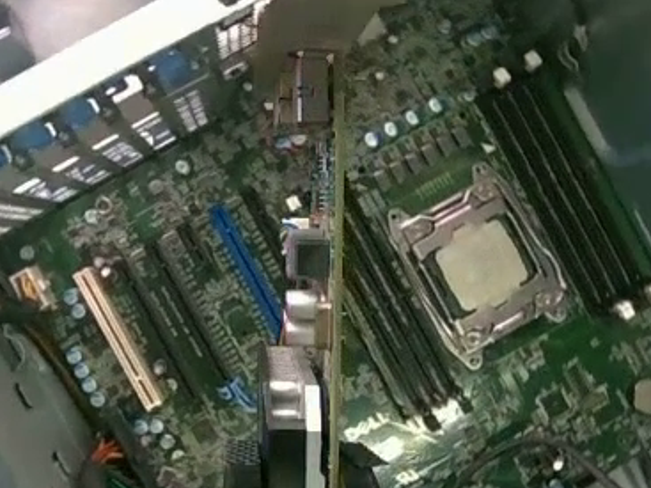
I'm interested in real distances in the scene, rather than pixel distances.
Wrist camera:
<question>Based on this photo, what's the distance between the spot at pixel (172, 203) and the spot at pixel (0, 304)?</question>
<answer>0.11 m</answer>
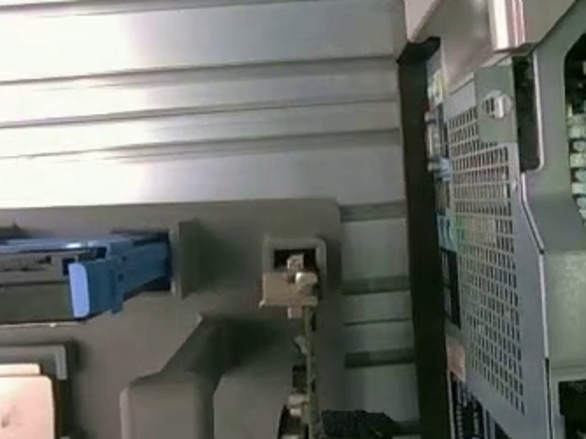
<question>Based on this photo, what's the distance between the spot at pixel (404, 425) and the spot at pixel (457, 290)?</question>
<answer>0.09 m</answer>
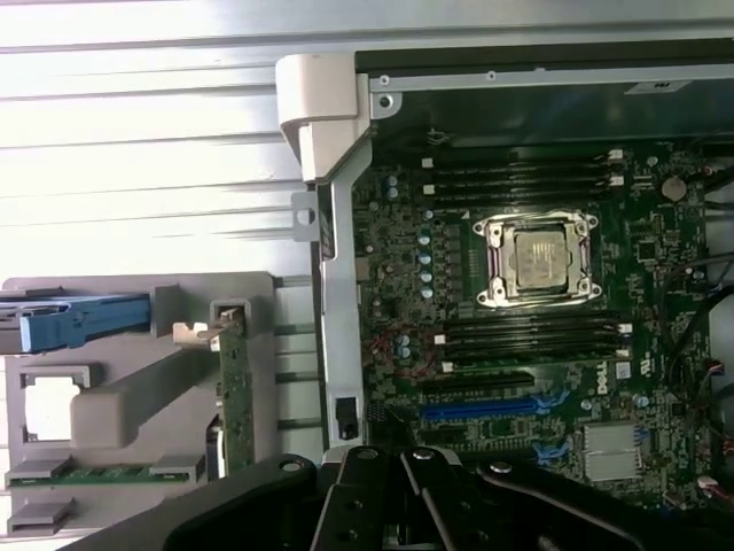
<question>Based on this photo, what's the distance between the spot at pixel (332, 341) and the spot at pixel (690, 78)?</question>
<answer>0.21 m</answer>
